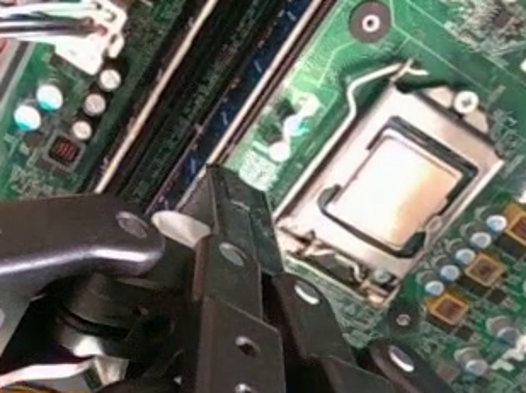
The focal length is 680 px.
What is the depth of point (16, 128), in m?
0.21
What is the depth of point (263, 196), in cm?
16.4
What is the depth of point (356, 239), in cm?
22.3
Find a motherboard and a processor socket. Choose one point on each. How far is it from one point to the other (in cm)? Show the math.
Motherboard: at (468, 97), depth ≈ 20.1 cm
Processor socket: at (400, 172), depth ≈ 21.0 cm
Difference across the image ≈ 2.8 cm
Depth difference = 21.0 - 20.1 = 0.9 cm
Distance = √(difference across the image² + depth difference²) = √(2.8² + 0.9²) = 2.9 cm
